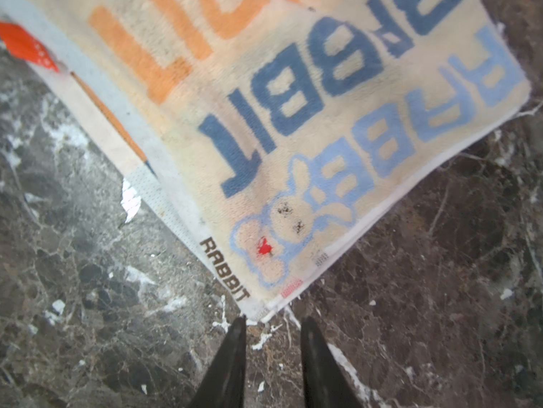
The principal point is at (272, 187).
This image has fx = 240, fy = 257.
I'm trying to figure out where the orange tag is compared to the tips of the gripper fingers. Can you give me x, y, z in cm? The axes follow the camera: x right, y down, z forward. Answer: [-12.7, -12.1, 3.0]
